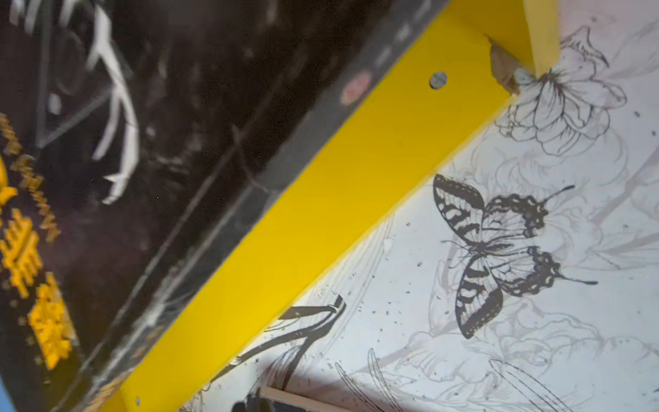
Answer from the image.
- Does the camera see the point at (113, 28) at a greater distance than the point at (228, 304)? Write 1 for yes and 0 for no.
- 0
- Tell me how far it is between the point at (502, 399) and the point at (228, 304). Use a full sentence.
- The point at (228, 304) lies at a distance from the point at (502, 399) of about 205 mm.
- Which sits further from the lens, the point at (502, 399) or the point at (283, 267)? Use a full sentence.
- Checking the point at (283, 267) against the point at (502, 399), the farther from the camera turns out to be the point at (283, 267).
